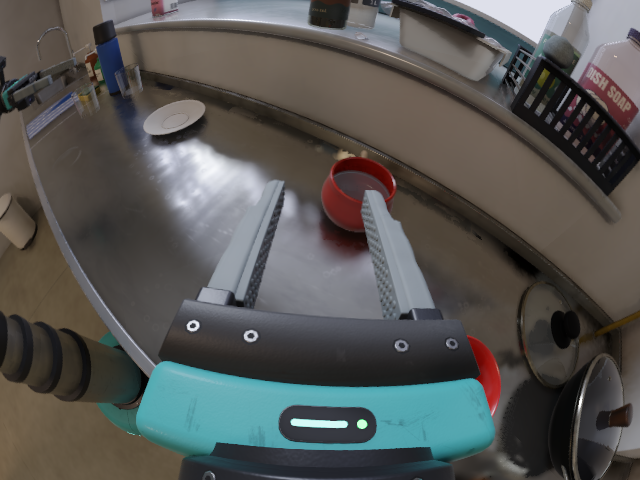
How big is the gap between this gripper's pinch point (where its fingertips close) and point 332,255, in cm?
18.7

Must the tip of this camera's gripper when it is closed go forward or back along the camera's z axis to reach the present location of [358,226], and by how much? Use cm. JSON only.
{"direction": "forward", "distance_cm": 16.8}

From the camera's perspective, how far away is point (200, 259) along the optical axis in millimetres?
316

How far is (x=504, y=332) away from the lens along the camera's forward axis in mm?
308

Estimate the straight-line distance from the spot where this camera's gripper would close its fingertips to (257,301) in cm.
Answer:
18.5

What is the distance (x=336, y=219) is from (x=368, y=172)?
9.9cm

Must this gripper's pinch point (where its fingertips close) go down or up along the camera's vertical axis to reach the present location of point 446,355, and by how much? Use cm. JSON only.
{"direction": "down", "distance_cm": 5.8}

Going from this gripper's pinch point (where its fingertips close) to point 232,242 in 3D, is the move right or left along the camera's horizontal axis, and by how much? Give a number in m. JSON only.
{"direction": "left", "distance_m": 0.039}

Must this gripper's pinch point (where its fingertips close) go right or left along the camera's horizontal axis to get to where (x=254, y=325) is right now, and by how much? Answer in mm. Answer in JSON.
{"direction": "left", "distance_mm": 19}

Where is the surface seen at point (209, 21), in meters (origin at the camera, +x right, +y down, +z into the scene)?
(-0.232, -0.458, 0.362)

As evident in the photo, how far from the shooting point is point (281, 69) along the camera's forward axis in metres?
0.412

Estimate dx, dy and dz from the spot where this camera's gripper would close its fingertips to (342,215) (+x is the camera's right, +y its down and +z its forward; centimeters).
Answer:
(2.6, -0.3, 16.3)

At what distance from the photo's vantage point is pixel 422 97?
1.072ft

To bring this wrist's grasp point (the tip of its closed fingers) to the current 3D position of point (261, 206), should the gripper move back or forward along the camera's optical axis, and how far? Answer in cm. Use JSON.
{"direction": "back", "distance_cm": 3.8}

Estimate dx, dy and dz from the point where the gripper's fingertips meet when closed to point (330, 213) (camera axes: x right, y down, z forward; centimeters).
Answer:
(1.1, -0.7, 17.6)

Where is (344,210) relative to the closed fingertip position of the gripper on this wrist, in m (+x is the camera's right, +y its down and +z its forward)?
(0.029, -0.009, 0.157)

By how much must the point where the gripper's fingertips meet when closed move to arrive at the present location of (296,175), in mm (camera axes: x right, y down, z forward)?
(-42, -80, 253)

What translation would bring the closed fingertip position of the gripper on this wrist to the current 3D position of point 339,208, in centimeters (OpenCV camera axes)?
(2.2, -1.2, 16.0)

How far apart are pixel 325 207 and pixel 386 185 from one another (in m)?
0.100

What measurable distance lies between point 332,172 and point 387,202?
0.268 ft
